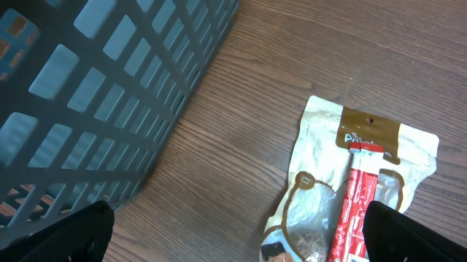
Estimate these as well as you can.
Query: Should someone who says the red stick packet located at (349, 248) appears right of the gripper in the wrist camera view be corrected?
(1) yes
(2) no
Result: (2)
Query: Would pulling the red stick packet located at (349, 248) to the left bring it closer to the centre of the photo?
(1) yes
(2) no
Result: (1)
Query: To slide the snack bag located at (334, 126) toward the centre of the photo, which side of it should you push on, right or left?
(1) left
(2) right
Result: (2)
